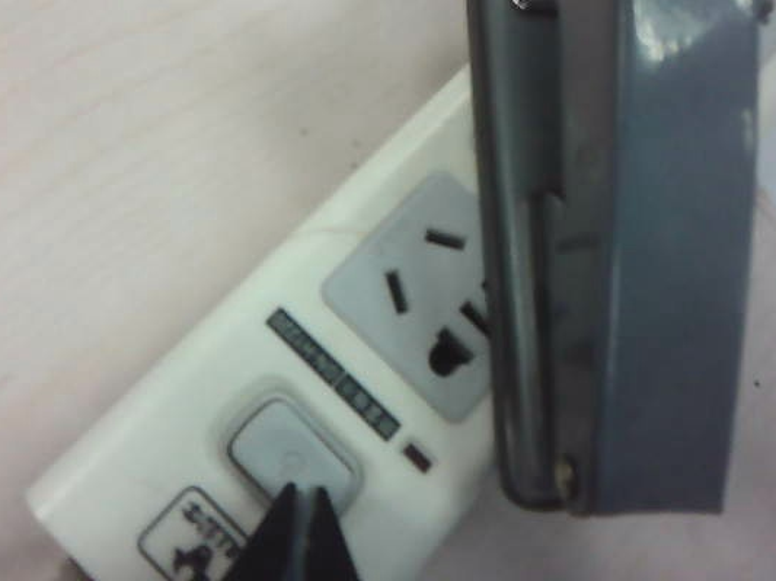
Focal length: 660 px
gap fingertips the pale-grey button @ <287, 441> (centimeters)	1.5
